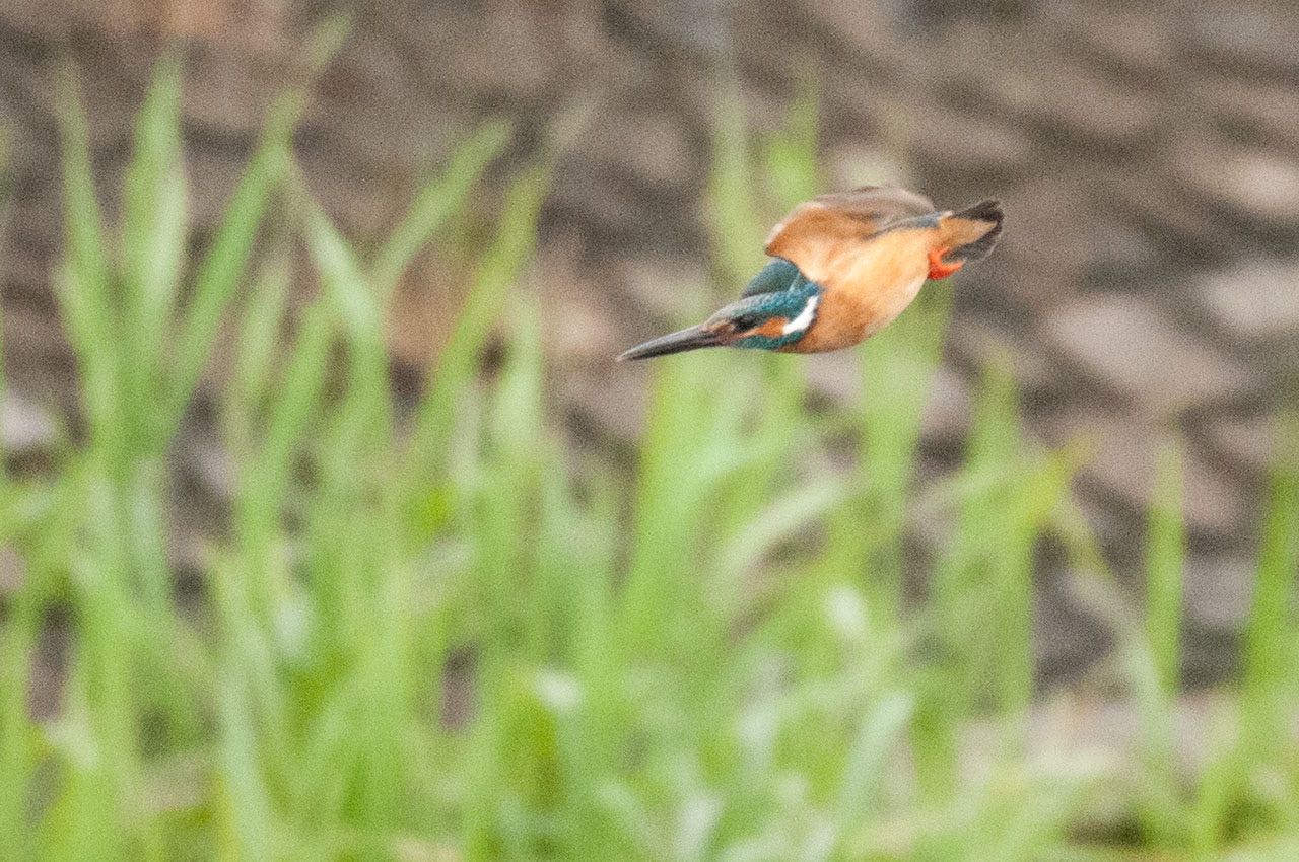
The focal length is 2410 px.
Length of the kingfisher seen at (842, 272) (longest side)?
Maybe 16cm.
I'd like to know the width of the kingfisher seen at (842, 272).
I'd estimate 6cm.
